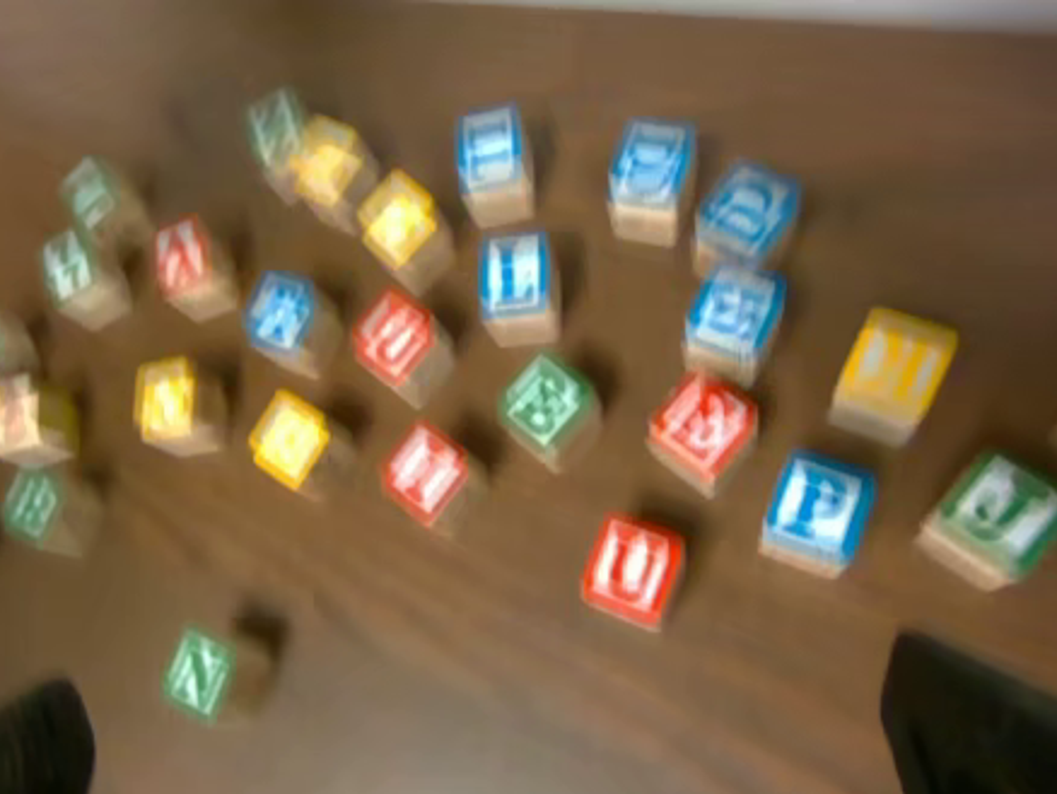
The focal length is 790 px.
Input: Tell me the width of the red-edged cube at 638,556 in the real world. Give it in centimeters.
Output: 3.2 cm
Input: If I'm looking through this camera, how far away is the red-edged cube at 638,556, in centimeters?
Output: 29.4 cm
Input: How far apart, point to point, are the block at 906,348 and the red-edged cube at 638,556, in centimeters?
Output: 12.4 cm
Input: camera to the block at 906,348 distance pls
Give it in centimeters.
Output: 28.5 cm
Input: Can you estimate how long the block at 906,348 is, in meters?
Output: 0.047 m
